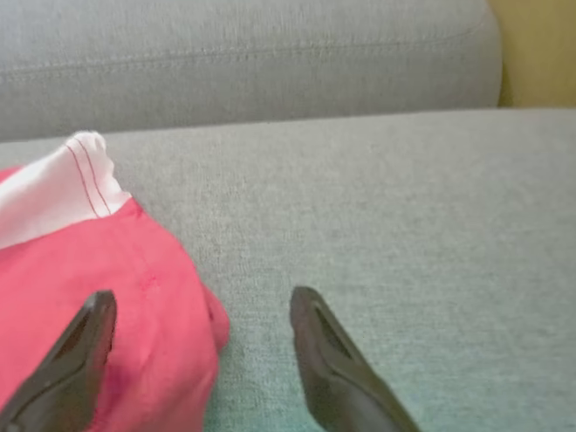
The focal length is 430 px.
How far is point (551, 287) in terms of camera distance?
0.181m

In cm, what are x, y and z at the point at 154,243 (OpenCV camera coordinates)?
(-4.6, 0.9, 14.4)

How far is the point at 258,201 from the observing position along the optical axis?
0.644 feet

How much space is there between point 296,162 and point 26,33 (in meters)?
0.262

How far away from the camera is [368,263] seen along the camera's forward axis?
0.177 meters

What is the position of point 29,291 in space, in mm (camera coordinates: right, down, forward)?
(-87, 25, 130)

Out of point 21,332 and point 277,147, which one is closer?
point 21,332

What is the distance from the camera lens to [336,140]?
236mm

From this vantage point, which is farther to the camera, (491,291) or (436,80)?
(436,80)

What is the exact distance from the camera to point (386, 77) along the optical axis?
0.370 metres

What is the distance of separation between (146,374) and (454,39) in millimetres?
370

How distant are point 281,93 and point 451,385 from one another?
0.264 meters

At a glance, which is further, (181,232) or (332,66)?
(332,66)

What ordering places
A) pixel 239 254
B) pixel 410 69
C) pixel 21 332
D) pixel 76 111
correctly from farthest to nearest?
pixel 410 69 > pixel 76 111 > pixel 239 254 > pixel 21 332

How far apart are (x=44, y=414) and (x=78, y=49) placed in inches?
13.07

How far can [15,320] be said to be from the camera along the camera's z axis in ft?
0.396

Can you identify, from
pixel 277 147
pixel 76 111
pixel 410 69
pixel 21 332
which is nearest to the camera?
pixel 21 332

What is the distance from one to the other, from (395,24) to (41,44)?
27.4 cm

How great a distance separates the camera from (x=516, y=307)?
0.565 feet

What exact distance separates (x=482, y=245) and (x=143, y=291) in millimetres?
137

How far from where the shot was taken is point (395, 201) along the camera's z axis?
0.204 m

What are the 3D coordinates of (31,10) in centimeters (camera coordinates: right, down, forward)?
(-20.5, -16.8, 33.3)

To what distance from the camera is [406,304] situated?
167 mm
